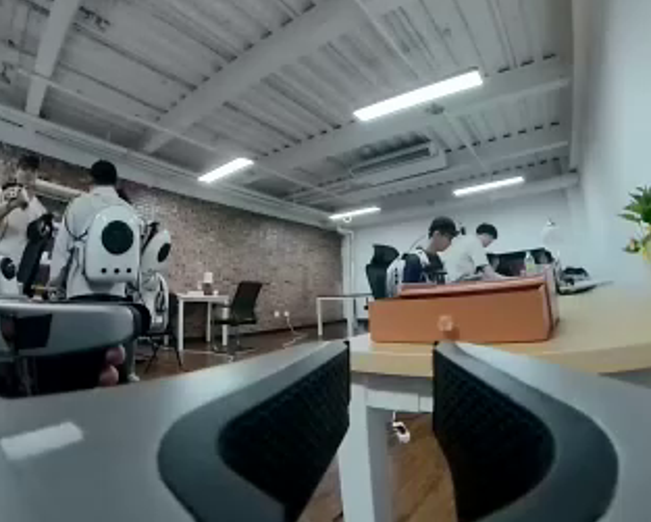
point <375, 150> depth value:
4.65 metres
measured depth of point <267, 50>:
2.35 metres
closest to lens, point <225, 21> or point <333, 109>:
Point <225, 21>
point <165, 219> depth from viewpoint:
4.95 metres
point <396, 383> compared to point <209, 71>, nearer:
Point <396, 383>
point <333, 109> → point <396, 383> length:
3.78 metres
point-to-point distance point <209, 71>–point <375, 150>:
2.69 metres
